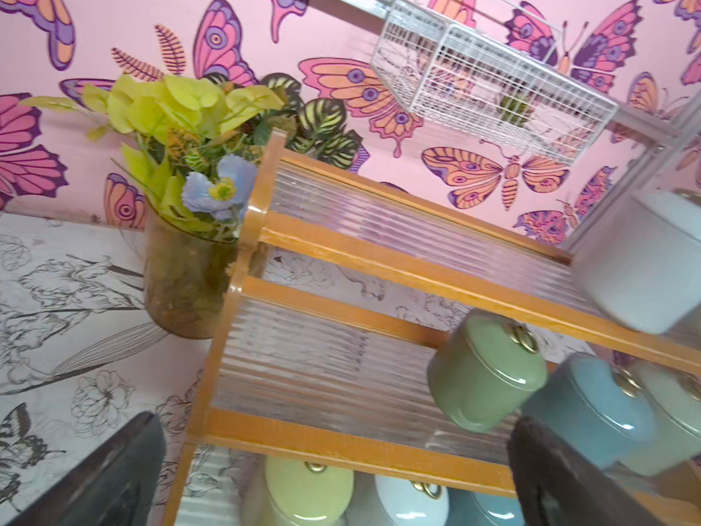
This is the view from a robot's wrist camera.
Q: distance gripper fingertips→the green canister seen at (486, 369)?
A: Approximately 0.227m.
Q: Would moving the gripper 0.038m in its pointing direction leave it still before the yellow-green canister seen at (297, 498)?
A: Yes.
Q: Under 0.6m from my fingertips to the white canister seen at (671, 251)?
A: Yes.
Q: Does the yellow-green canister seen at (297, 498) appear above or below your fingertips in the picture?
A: Below.
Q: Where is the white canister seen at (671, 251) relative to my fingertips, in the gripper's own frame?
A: 0.216m to the right / 0.028m down / 0.139m forward.
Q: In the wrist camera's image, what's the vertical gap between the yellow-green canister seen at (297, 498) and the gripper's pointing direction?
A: 0.205m down.
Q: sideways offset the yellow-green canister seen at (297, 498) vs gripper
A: 0.032m to the left.
